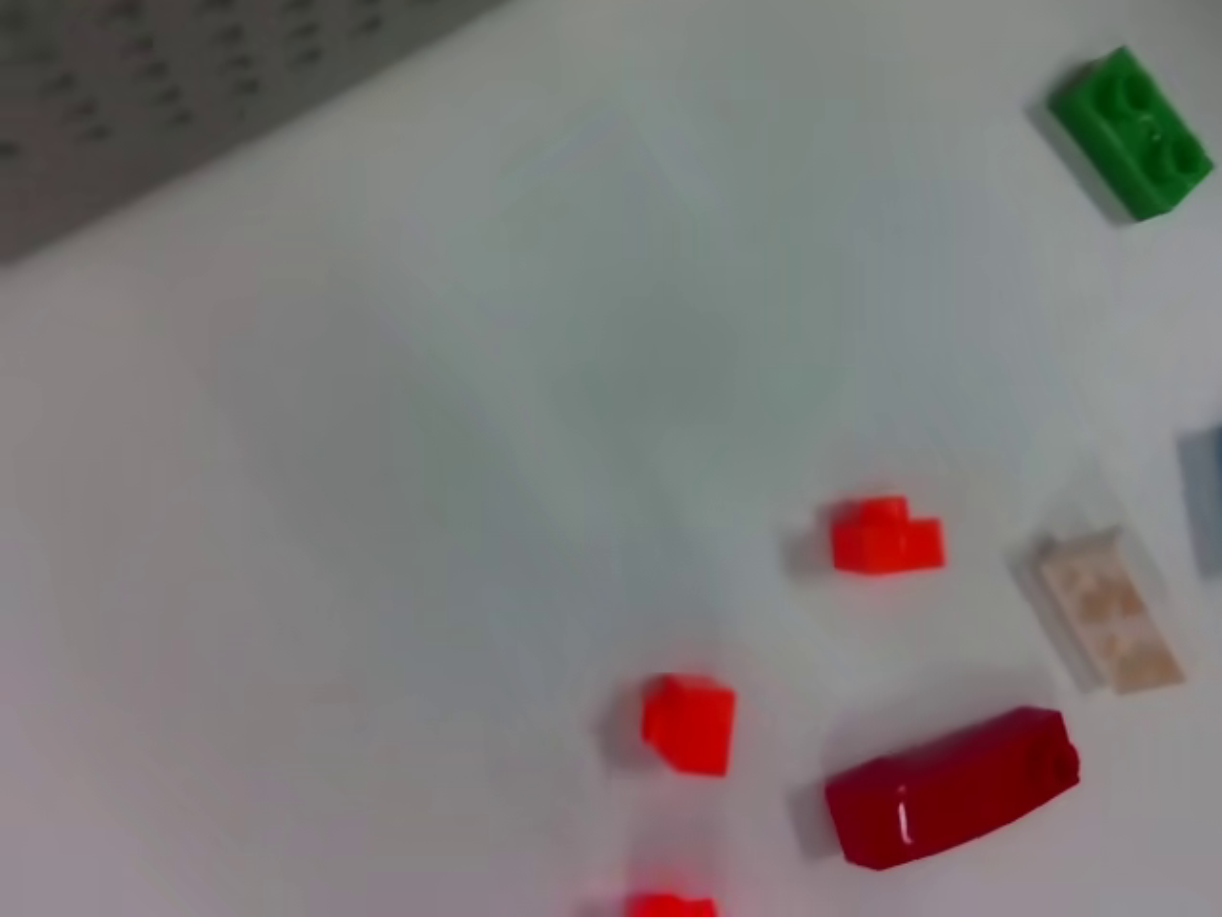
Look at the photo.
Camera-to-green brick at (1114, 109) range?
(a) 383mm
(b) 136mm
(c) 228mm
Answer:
(c) 228mm
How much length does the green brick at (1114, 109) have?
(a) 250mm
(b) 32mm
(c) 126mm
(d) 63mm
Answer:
(b) 32mm
